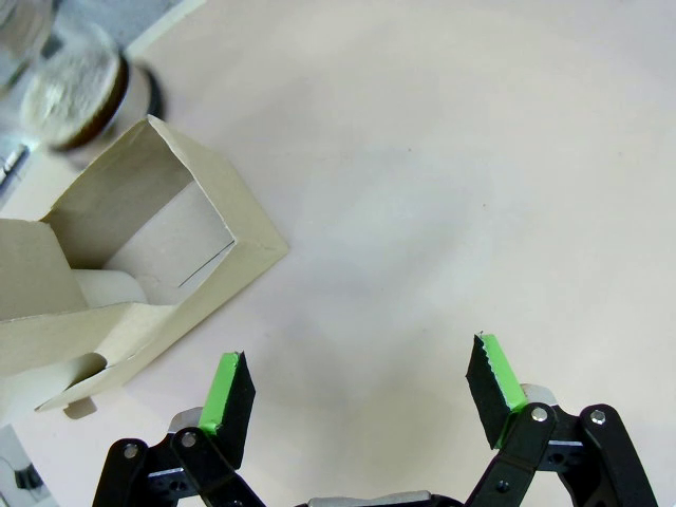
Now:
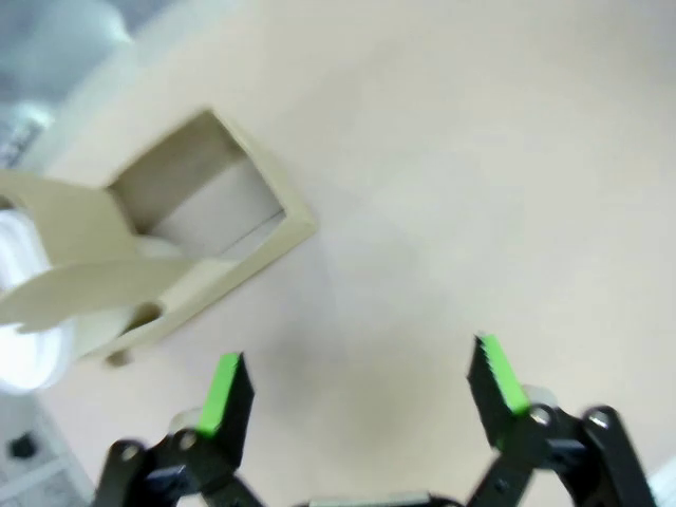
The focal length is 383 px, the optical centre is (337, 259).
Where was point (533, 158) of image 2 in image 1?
[536, 152]
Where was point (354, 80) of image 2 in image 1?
[321, 76]
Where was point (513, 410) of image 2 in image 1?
on the gripper
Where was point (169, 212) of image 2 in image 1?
[124, 242]
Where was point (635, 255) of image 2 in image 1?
[657, 256]
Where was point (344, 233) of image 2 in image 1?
[319, 255]
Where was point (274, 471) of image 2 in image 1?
out of view
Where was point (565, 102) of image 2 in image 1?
[567, 86]
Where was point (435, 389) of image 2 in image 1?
[436, 430]
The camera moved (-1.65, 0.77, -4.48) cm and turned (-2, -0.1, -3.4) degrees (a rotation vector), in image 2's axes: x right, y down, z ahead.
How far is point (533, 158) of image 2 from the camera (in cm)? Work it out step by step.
Same point in image 1: (536, 152)
Lens distortion: too large to triangulate
Estimated depth ~ 27.0 cm
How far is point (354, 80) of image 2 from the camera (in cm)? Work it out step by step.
Same point in image 1: (321, 76)
Lens distortion: too large to triangulate
Estimated depth ~ 29.2 cm
